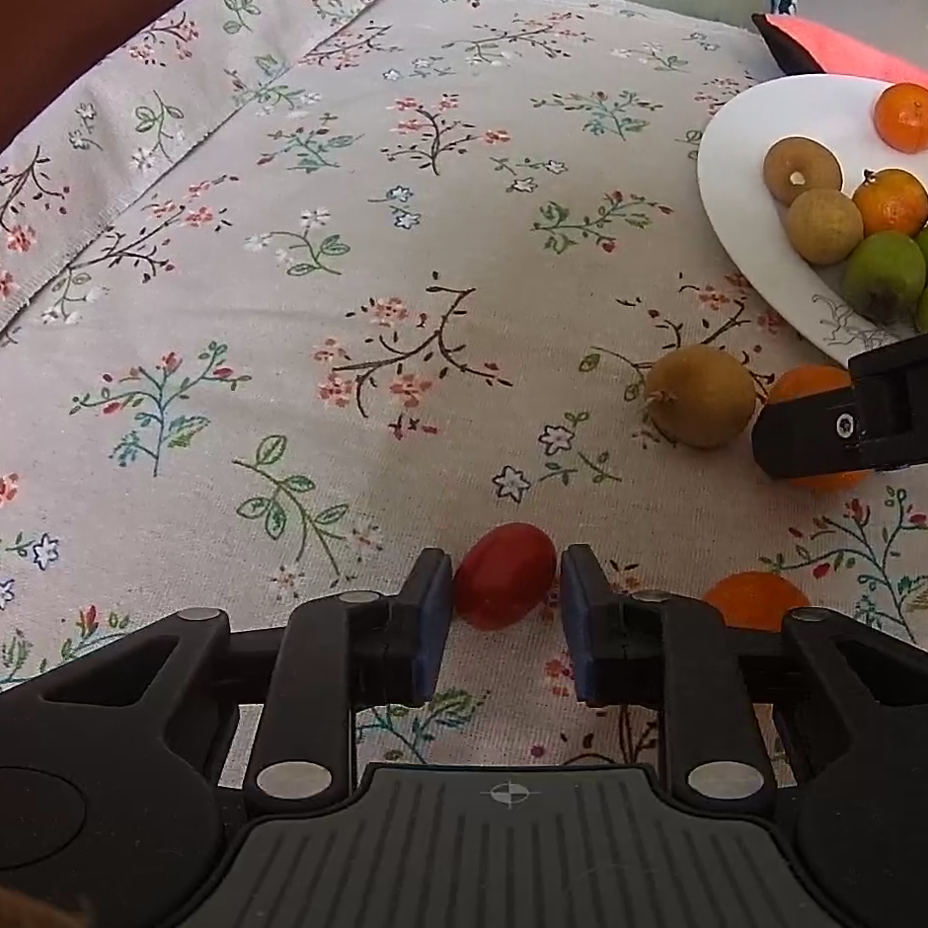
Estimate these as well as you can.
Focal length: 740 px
1. Tell me how wide the red cherry tomato @ column 508, row 572 is. I need it in centimeters. Roughly is fine. Say it as you would aloud.
two centimetres
2. Compare the depth of the white plate @ column 826, row 109 and the red cherry tomato @ column 508, row 572; which is closer to the camera?
the red cherry tomato
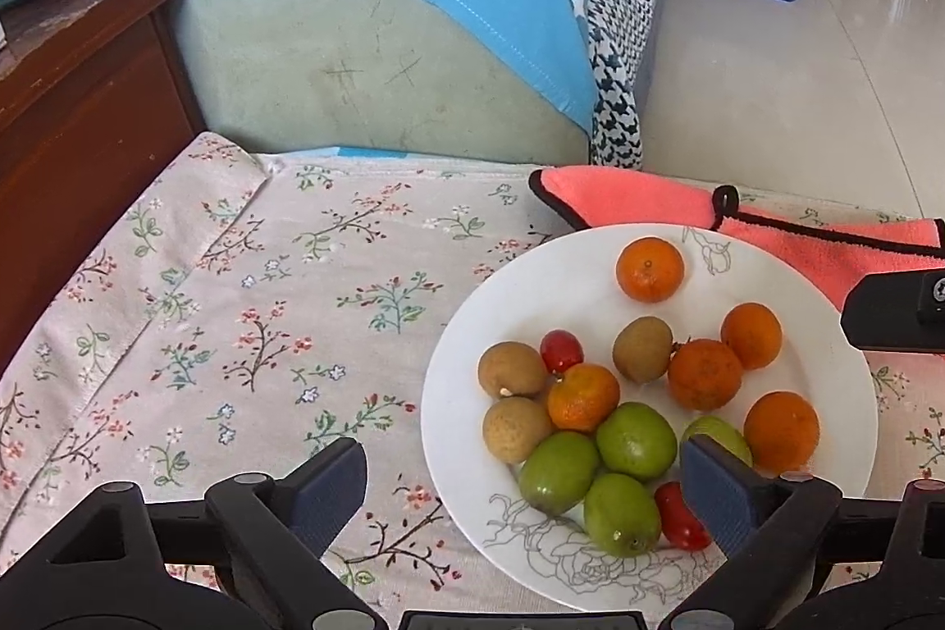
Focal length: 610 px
3. Tell me how wide the green fruit @ column 622, row 519 is. I need it in centimeters. Roughly is fine. Say it as you would aloud.
three centimetres
4. Compare the depth of the green fruit @ column 622, row 519 and the pink towel @ column 590, row 197; which is closer to the camera?
the green fruit
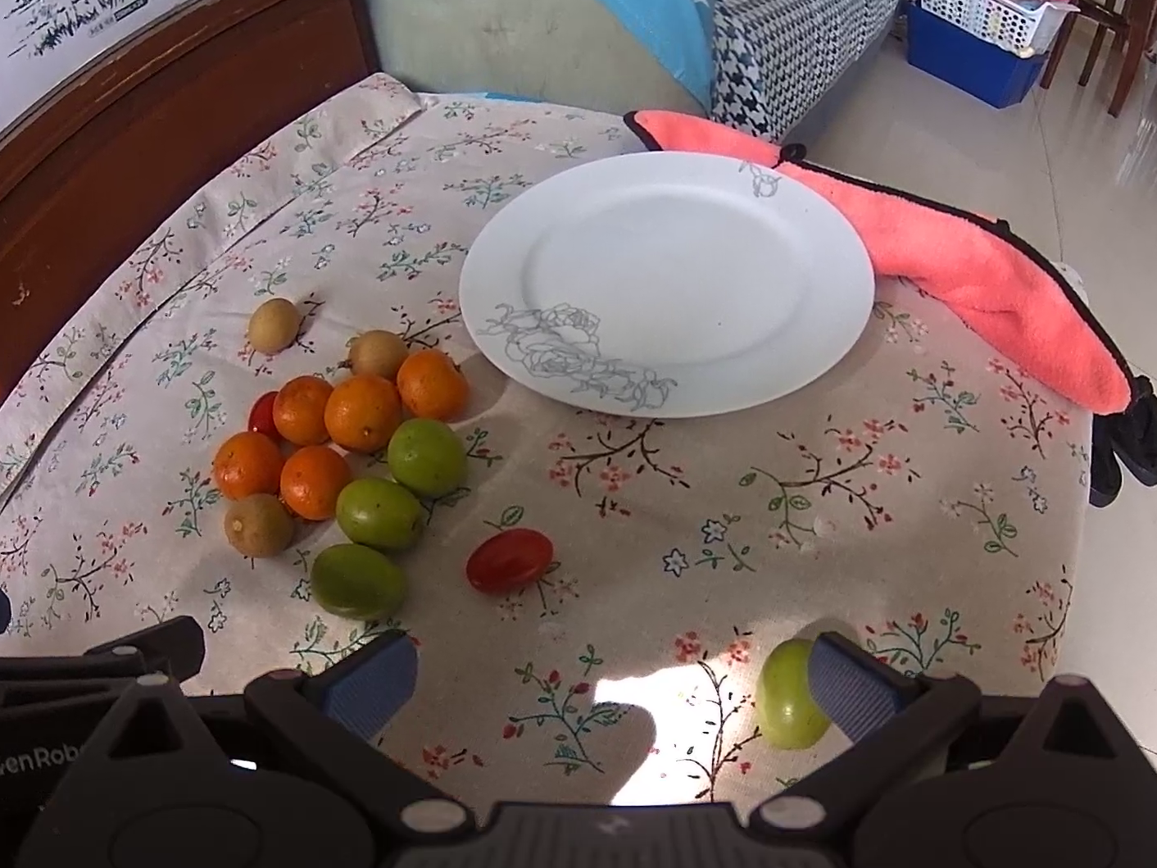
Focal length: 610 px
5. Compare the depth of the green fruit @ column 791, row 720 and the red cherry tomato @ column 508, row 561; which is closer to the camera?
the green fruit
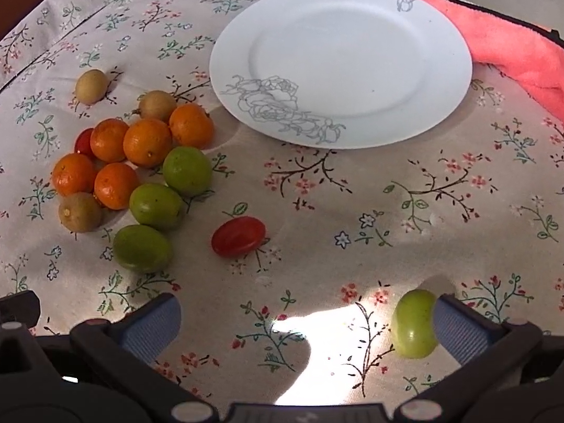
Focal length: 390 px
6. Compare the depth of the white plate @ column 344, row 65 and the red cherry tomato @ column 239, row 235; which is closer to the camera?
the red cherry tomato
